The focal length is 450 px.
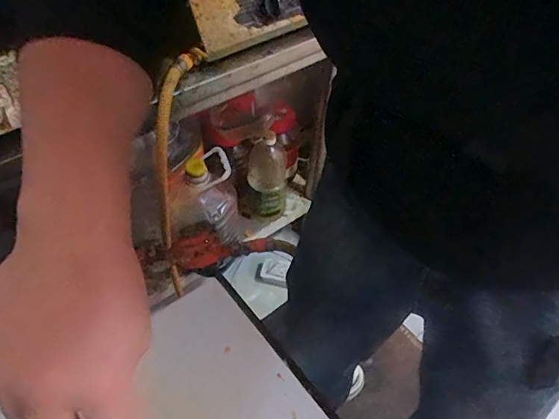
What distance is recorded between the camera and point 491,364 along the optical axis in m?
0.51

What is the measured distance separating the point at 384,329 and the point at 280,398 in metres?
0.21

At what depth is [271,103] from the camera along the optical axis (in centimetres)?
120.3

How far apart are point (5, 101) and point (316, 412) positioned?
1.762ft

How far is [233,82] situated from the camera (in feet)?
2.56

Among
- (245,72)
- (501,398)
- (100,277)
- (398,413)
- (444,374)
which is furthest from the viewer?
(398,413)

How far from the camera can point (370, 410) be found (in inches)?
46.20

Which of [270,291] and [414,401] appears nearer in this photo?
[414,401]

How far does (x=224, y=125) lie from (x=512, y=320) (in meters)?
0.86

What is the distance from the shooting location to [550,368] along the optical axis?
492 millimetres

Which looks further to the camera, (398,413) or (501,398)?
(398,413)

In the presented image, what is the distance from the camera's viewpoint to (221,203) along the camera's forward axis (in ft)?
3.36

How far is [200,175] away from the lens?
3.250 ft

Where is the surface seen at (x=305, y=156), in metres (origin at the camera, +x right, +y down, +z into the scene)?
(0.087, -0.176, 1.515)

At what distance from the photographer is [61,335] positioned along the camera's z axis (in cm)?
22.2

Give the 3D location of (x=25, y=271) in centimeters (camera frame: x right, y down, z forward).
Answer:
(-13.6, 3.3, 24.3)

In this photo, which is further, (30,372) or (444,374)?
(444,374)

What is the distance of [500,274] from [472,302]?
0.05 metres

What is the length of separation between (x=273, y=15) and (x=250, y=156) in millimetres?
490

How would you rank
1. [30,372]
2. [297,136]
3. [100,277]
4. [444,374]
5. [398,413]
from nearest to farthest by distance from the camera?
1. [30,372]
2. [100,277]
3. [444,374]
4. [398,413]
5. [297,136]

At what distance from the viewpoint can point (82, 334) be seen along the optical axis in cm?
22.6

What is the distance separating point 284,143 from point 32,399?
1.07m

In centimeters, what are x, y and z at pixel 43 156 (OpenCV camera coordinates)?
(-13.9, -3.1, 26.6)
